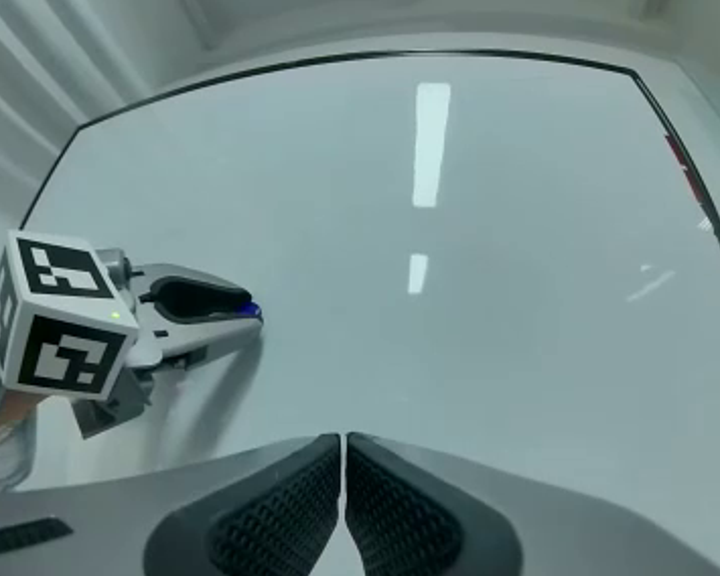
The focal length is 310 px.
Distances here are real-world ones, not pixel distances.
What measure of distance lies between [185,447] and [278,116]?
438 millimetres

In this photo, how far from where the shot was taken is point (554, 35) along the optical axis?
118.2cm

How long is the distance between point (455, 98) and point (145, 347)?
1.466 ft

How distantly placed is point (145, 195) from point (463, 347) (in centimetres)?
47.4

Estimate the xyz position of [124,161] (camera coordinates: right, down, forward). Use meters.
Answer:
(-0.423, -0.231, 0.445)

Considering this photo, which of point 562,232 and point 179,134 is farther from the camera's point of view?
point 179,134

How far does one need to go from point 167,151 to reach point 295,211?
296 mm

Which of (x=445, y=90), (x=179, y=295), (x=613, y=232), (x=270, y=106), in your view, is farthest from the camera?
(x=270, y=106)

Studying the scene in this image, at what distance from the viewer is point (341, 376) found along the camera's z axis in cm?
25.8

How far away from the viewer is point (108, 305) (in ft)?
0.448

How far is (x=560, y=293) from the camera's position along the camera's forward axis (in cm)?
25.6

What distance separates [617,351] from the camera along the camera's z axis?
228 millimetres

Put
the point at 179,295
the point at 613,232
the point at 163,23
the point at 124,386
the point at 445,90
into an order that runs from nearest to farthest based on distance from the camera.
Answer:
the point at 124,386 < the point at 179,295 < the point at 613,232 < the point at 445,90 < the point at 163,23

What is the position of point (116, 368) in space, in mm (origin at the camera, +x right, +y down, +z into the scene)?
(-137, 46, 142)

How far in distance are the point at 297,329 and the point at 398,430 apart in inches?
4.98

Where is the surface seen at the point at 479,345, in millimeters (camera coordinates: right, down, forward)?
(102, 49, 251)

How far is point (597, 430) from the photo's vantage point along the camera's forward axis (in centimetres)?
20.8

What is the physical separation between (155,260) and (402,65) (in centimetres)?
45.8

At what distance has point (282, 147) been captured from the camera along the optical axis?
1.241ft

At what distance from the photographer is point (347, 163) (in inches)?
13.74

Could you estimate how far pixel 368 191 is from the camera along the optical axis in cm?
32.8

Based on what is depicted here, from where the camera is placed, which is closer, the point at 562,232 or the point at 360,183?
the point at 562,232

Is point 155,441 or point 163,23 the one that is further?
point 163,23
